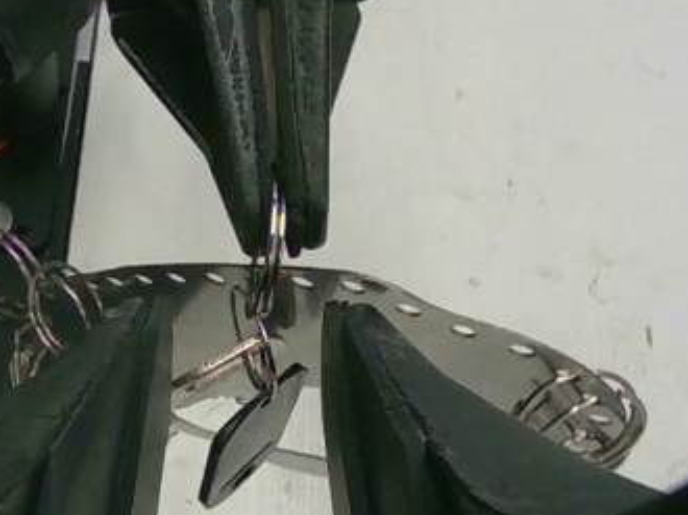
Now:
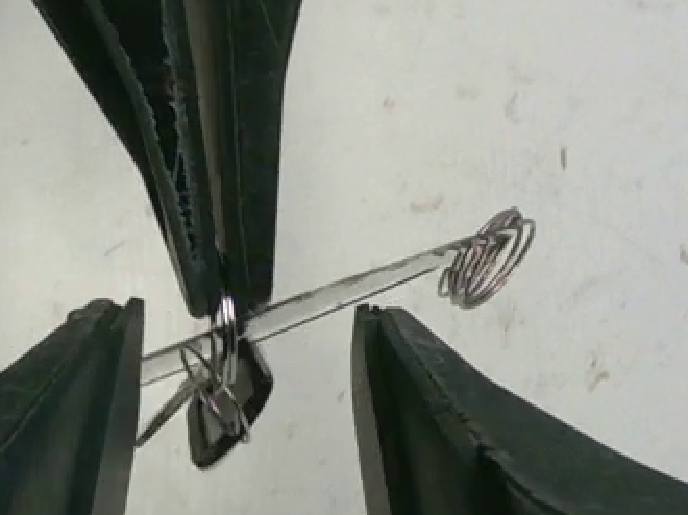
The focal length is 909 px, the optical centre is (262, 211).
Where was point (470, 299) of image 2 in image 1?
hidden
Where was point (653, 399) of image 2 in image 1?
out of view
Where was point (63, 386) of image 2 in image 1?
on the gripper
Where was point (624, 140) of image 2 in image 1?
out of view
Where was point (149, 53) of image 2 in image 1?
moved
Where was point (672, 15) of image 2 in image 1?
out of view
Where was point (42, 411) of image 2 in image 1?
on the gripper
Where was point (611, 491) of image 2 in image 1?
on the gripper
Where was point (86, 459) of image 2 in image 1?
on the gripper
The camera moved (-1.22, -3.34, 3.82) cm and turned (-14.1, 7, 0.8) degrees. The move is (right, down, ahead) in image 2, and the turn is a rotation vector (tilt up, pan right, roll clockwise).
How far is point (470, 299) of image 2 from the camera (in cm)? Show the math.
Match in image 1: hidden, so can't triangulate
Depth by eye ≈ 48.3 cm
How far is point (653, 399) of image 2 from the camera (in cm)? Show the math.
Match in image 1: out of view, so can't triangulate
Depth by eye ≈ 50.4 cm
